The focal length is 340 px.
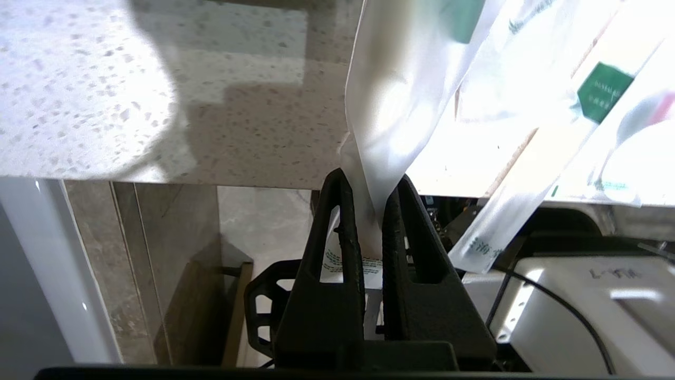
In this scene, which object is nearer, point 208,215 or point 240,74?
point 240,74

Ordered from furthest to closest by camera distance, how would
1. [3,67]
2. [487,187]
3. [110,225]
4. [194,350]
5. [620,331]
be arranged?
[194,350] → [110,225] → [620,331] → [487,187] → [3,67]

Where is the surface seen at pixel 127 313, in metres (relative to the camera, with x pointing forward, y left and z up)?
(0.571, 0.357, -0.201)

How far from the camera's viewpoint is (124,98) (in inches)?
7.24

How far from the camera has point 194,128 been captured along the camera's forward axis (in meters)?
0.196

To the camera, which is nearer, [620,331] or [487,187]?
[487,187]

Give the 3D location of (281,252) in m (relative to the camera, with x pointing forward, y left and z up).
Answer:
(1.262, 0.213, -0.212)

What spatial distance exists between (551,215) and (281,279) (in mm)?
383

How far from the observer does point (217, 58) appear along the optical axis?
7.08 inches

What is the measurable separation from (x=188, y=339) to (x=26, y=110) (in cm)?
80.2

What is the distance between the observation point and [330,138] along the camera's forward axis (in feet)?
0.682

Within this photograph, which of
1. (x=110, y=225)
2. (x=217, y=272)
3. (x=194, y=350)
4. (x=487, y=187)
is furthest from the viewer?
(x=217, y=272)

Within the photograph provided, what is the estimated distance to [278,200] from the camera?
116.0 centimetres

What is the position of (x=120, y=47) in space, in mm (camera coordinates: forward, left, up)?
(172, 111, 74)

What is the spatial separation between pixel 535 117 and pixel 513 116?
17 mm

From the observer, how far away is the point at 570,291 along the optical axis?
1.181 feet

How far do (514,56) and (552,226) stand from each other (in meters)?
0.364

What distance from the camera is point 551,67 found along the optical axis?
0.177 meters

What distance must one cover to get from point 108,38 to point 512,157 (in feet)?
0.799

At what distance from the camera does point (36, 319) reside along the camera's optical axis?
0.528 m

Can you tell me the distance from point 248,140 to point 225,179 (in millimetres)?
31

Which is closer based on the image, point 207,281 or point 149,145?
point 149,145

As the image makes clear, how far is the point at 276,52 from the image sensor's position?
0.181 m
